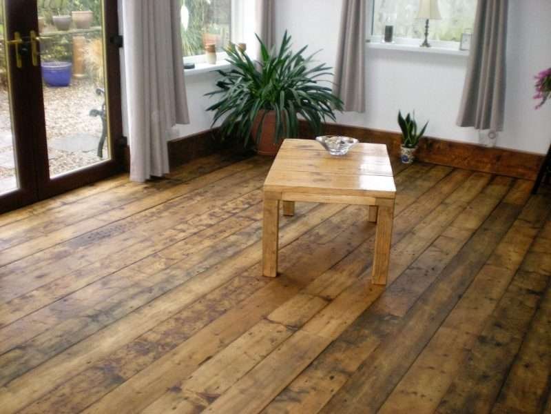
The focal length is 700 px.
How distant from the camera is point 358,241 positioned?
3.85 meters

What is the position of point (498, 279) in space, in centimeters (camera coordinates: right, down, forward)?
(110, 35, 343)

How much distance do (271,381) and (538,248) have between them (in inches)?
79.6

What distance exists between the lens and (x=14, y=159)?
407 cm

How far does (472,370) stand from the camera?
104 inches

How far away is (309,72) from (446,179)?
4.33 ft

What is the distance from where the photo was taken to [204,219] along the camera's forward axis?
409 centimetres

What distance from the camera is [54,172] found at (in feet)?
14.3

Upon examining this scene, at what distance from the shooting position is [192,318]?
9.66 ft

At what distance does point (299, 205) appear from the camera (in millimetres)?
4391

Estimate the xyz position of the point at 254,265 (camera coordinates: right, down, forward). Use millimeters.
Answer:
(-105, 292, 3490)

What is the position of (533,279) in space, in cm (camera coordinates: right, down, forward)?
(128, 36, 345)

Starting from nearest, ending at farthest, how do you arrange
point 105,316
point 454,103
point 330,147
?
point 105,316
point 330,147
point 454,103

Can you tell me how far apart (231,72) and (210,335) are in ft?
9.91

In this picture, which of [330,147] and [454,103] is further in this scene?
[454,103]

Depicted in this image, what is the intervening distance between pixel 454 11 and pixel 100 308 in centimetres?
354

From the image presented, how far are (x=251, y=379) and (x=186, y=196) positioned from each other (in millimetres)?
2117

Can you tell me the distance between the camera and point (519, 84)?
497 centimetres

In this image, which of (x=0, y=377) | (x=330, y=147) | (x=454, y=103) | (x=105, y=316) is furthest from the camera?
(x=454, y=103)

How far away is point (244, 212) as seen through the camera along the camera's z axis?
423 centimetres

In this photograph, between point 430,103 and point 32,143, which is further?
point 430,103

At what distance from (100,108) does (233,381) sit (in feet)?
8.79

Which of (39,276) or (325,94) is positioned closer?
(39,276)
